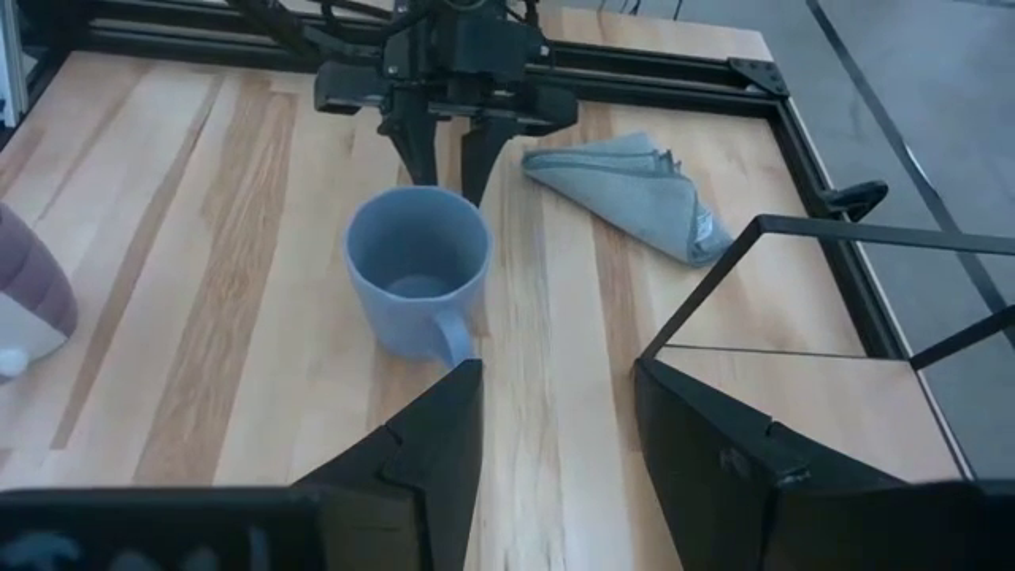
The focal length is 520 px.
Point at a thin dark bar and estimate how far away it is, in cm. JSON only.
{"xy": [971, 338], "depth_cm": 33.4}
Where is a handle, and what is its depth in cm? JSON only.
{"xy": [455, 340], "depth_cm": 30.2}
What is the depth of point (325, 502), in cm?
3.6
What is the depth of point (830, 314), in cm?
44.8
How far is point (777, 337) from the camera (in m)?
0.428
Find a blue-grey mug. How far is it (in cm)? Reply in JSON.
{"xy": [417, 235], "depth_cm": 35.9}
